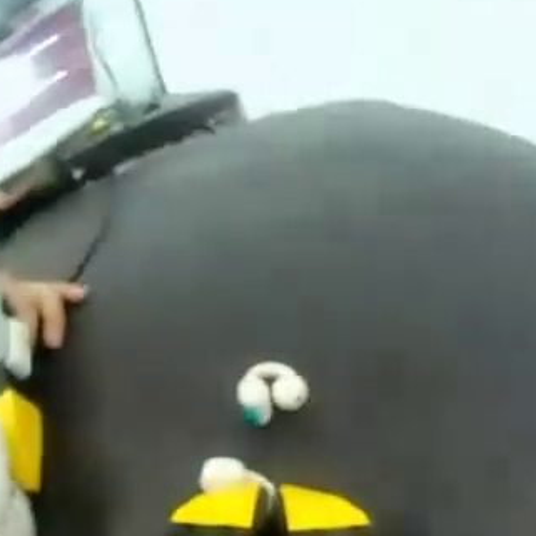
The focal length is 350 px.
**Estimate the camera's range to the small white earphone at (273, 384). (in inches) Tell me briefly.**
Close to 6 in.

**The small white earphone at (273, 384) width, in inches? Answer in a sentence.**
I'd say 1 in.

